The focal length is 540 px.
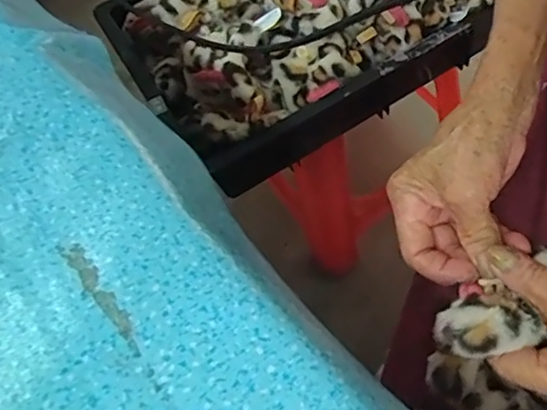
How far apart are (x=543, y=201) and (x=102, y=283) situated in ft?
0.846

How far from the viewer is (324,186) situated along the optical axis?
879mm

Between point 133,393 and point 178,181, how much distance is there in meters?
0.090

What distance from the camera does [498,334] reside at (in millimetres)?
265

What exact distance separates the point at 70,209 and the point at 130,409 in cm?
8.9

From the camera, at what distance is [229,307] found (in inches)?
8.28

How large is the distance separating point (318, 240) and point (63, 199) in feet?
2.222

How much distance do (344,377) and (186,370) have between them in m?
0.054

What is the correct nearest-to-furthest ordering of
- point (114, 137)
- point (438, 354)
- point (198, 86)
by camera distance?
point (114, 137) → point (438, 354) → point (198, 86)

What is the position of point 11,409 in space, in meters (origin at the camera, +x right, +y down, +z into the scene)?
(-0.081, 0.065, 0.209)

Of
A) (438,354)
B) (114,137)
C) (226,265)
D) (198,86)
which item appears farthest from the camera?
(198,86)

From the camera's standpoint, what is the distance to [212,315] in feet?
0.688

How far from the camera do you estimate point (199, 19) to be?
60.6 cm

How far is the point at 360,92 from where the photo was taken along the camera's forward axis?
57.0 cm

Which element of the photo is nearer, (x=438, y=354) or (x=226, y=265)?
(x=226, y=265)

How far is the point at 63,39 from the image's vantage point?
1.061 ft

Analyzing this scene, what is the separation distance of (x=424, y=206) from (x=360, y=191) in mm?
556

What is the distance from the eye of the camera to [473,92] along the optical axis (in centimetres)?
31.6

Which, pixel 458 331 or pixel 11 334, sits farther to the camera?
pixel 458 331

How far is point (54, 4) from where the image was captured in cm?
155.1

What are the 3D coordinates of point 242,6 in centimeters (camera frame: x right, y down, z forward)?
(-3.1, -22.1, 60.4)

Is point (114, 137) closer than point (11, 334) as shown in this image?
No

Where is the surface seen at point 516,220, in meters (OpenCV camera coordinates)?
(0.159, 0.011, 0.334)
